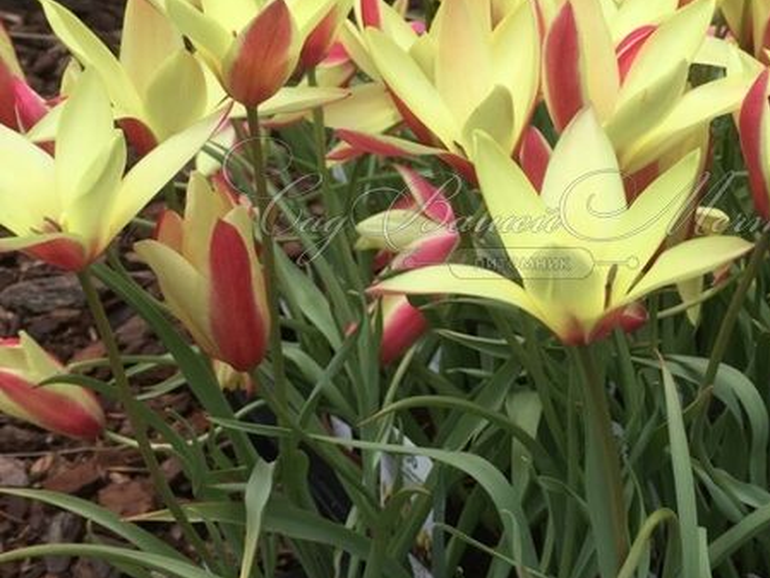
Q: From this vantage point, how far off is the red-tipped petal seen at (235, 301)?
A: Roughly 49.0 centimetres.
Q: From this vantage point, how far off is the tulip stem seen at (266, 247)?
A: Roughly 51.2 centimetres.
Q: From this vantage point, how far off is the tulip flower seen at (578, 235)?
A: Roughly 41.6 centimetres.
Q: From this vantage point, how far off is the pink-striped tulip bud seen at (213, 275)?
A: Roughly 48.7 centimetres.
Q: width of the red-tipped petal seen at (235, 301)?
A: Somewhere near 1.5 centimetres.
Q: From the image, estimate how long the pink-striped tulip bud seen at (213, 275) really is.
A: It's 5.4 centimetres long.
